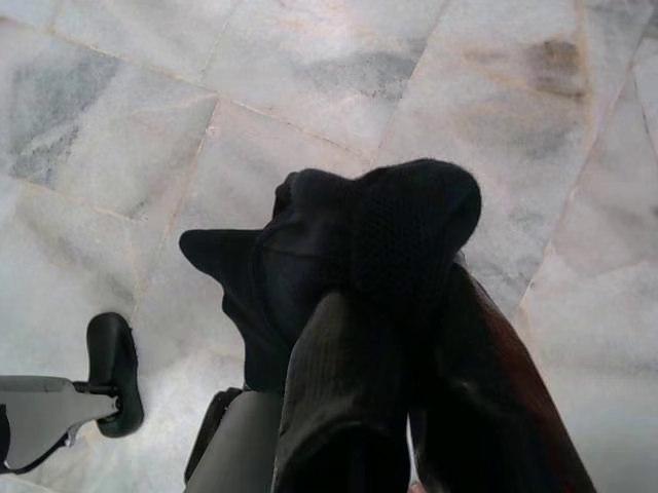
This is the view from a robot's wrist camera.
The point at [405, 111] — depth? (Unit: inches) ~26.3 inches
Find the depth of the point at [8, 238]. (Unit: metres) ~0.661 metres
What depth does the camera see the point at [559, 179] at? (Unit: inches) ~26.5 inches
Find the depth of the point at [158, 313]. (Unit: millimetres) ~658 millimetres
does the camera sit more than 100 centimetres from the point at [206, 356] no
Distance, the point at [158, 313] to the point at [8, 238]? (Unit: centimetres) ~27.0 centimetres
